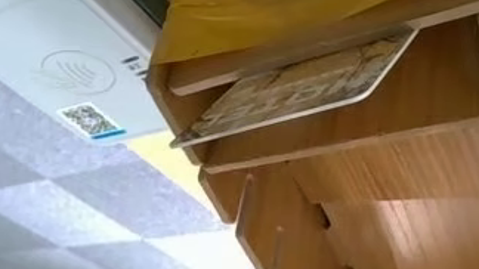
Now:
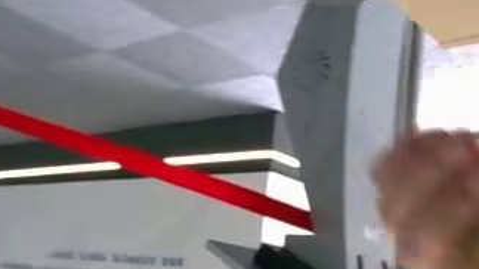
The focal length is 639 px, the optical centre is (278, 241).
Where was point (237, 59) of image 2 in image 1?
[189, 268]
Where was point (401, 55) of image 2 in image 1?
out of view
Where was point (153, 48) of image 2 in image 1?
[110, 250]
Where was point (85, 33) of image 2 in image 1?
[46, 230]
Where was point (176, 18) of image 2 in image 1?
[138, 228]
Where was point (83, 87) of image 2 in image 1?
out of view
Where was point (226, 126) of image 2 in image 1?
out of view
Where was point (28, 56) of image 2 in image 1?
out of view
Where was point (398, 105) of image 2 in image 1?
out of view
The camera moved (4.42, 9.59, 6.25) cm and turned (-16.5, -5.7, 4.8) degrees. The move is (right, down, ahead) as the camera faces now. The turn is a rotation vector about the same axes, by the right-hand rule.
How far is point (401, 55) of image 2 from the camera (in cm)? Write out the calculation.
Same point in image 1: out of view, so can't triangulate
Estimated depth ≈ 141.0 cm
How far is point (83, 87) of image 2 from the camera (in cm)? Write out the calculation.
Same point in image 1: out of view, so can't triangulate
Estimated depth ≈ 306.0 cm
